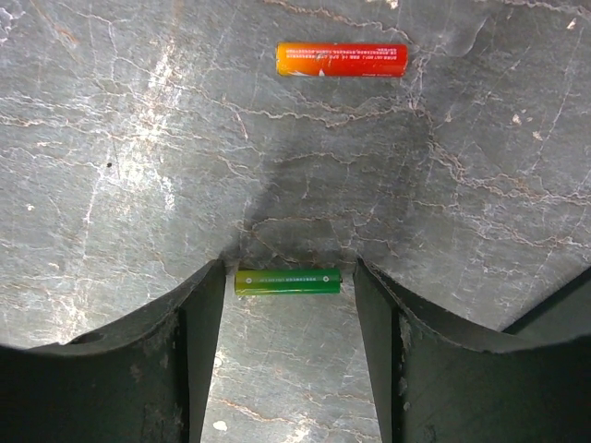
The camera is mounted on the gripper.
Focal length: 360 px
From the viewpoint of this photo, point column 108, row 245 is 15.0 centimeters away.
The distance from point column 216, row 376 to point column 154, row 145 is 11.1 centimeters.
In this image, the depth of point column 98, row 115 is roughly 13.2 centimeters.
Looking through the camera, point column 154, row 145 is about 13.6 centimeters away.
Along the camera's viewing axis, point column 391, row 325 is 9.4 centimeters out.
